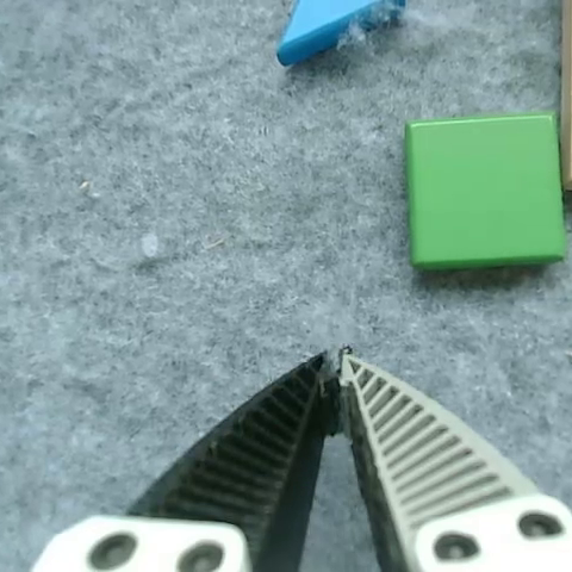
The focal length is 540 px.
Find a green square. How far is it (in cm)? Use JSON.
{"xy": [486, 187], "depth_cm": 12.5}
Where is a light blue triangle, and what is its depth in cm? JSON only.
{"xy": [329, 23], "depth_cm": 13.1}
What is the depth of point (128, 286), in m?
0.140
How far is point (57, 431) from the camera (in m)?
0.139
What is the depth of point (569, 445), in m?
0.130
